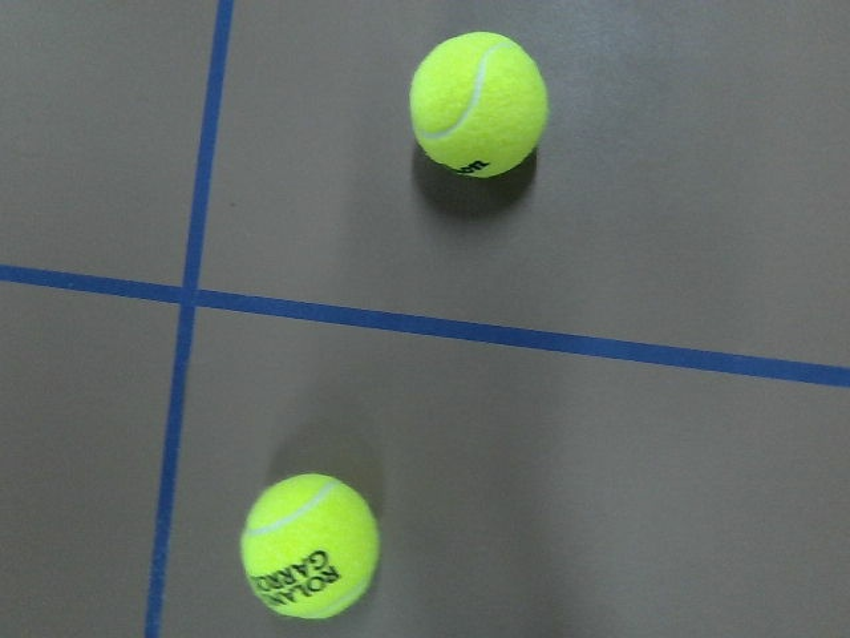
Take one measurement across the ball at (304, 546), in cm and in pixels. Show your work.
True size ≈ 6.7 cm
Edges: (241, 546), (377, 546)
Size in pixels = 377 - 241 = 136 px
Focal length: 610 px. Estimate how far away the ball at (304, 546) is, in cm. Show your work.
Depth = focal length · true size / size in pixels = 610 · 6.7 / 136 = 30.1 cm
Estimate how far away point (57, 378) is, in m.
0.38
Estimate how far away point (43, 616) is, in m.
0.38
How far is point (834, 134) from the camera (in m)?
0.32
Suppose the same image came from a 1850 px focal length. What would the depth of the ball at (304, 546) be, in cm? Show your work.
Depth = focal length · true size / size in pixels = 1850 · 6.7 / 136 = 91.1 cm
